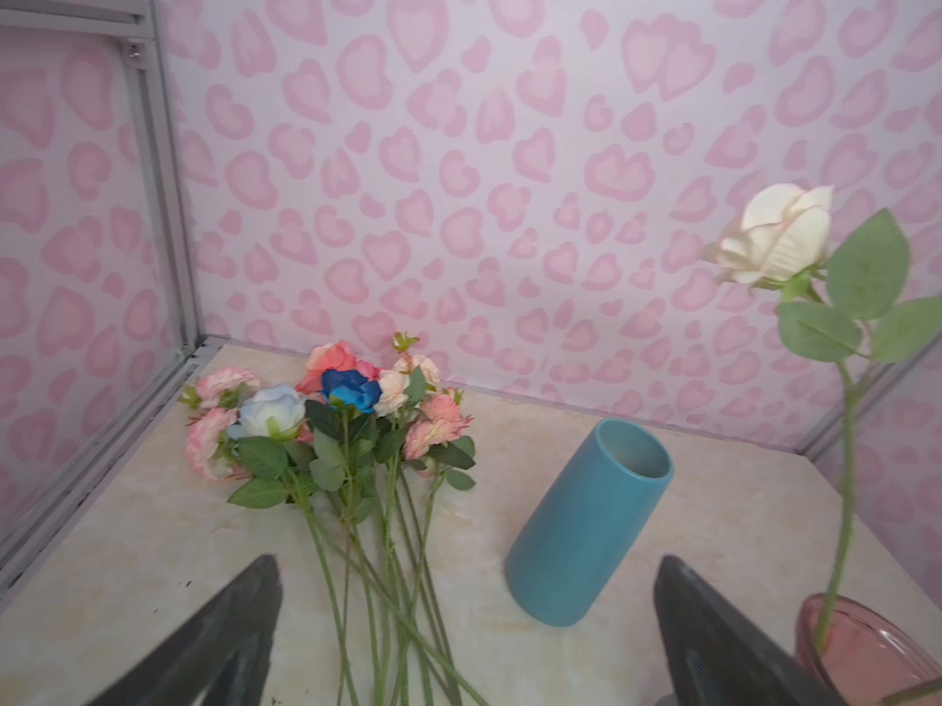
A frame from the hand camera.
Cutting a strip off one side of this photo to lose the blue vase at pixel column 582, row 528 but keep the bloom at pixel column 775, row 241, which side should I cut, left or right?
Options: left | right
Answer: left
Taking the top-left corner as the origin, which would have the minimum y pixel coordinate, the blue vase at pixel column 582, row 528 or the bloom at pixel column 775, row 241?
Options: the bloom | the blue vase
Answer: the bloom
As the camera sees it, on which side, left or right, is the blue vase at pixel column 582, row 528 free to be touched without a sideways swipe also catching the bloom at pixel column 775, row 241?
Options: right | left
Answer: left
